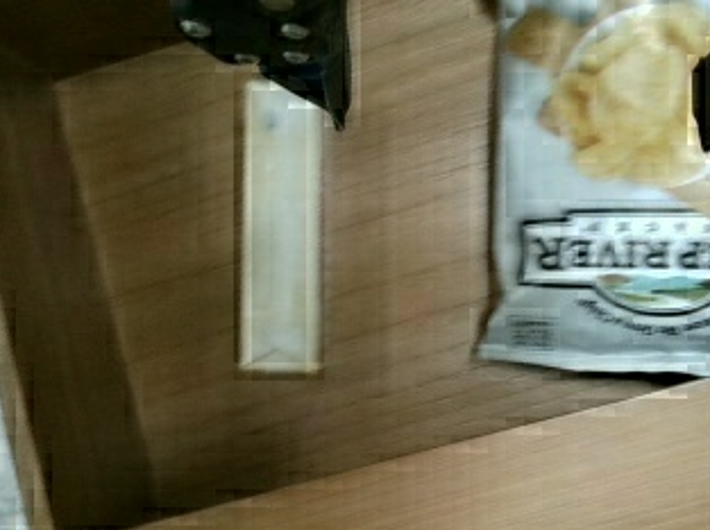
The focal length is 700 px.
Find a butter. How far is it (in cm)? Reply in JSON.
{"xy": [280, 227], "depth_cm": 27.9}
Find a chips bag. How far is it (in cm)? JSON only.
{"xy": [658, 227], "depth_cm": 26.0}
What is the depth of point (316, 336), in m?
0.274
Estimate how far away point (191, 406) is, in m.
0.308
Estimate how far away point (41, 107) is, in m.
0.308
